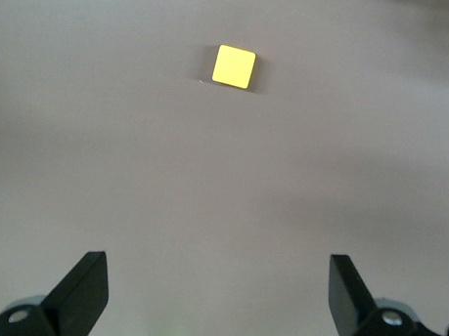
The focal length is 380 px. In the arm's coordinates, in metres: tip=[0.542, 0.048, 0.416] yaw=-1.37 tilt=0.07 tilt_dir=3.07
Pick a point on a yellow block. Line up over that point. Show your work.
Yellow block: pixel (235, 62)
Spot straight below the gripper: (242, 113)
Gap right in the picture ≈ -0.008 m
Gap up in the picture ≈ 0.079 m
Picture right, in the arm's axes = (cos(yaw), sin(yaw)) = (cos(-1.37), sin(-1.37)) = (0.199, -0.980)
Picture up, in the arm's axes = (-sin(yaw), cos(yaw)) = (0.980, 0.199)
Move = gap right · picture right + gap up · picture up = -0.008 · (0.199, -0.980) + 0.079 · (0.980, 0.199) = (0.076, 0.024) m
Goal = tip + move = (0.542, 0.048) + (0.076, 0.024) = (0.618, 0.072) m
Length of the move = √(0.076² + 0.024²) = 0.080 m
Lined up to begin with (within 0.02 m)? 0.080 ≥ 0.02, so no
